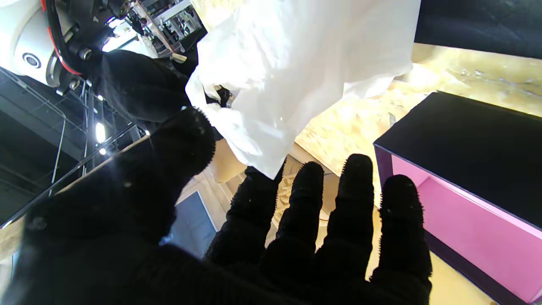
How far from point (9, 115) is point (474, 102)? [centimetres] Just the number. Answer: 491.6
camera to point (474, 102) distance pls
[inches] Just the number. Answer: 7.0
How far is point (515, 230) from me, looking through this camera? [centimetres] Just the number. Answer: 21.4
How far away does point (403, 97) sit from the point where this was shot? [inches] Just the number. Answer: 9.3
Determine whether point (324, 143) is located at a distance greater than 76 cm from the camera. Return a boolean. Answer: False
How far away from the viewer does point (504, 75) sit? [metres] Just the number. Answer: 0.152
